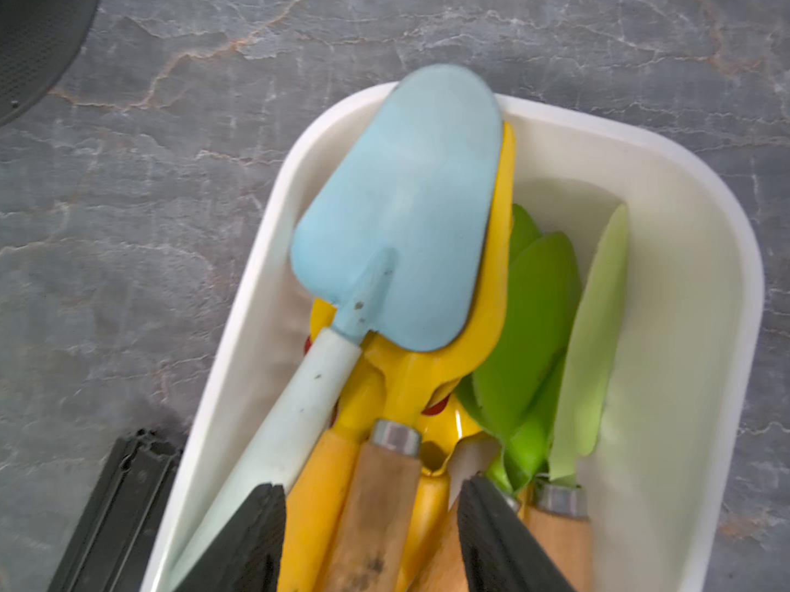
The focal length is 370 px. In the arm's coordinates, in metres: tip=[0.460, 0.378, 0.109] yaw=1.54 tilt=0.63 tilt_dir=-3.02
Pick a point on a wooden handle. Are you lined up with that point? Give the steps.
Wooden handle: pixel (366, 530)
Spot straight below the gripper: (380, 483)
Offset right in the image ~ -0.005 m
Offset up in the image ~ -0.013 m
Image right, in the arm's axes = (cos(yaw), sin(yaw)) = (cos(1.54), sin(1.54)) = (0.031, 1.000)
Image up, in the arm's axes = (-sin(yaw), cos(yaw)) = (-1.000, 0.031)
Move = offset right * image right + offset up * image up = -0.005 * (0.031, 1.000) + (-0.013) * (-1.000, 0.031) = (0.013, -0.005) m
New position = tip + move = (0.460, 0.378) + (0.013, -0.005) = (0.473, 0.373) m
Length of the move = sqrt(0.013**2 + (-0.005)**2) = 0.014 m
Lined up (within 0.02 m)? 0.014 < 0.02, so yes
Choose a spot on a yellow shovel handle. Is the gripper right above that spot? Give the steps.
Yellow shovel handle: pixel (316, 525)
Spot straight below the gripper: (380, 483)
Offset right in the image ~ -0.022 m
Offset up in the image ~ -0.015 m
Image right, in the arm's axes = (cos(yaw), sin(yaw)) = (cos(1.54), sin(1.54)) = (0.031, 1.000)
Image up, in the arm's axes = (-sin(yaw), cos(yaw)) = (-1.000, 0.031)
Move = offset right * image right + offset up * image up = -0.022 * (0.031, 1.000) + (-0.015) * (-1.000, 0.031) = (0.014, -0.022) m
New position = tip + move = (0.460, 0.378) + (0.014, -0.022) = (0.474, 0.356) m
Length of the move = sqrt(0.014**2 + (-0.022)**2) = 0.026 m
Lined up (within 0.02 m)? 0.026 >= 0.02, so no
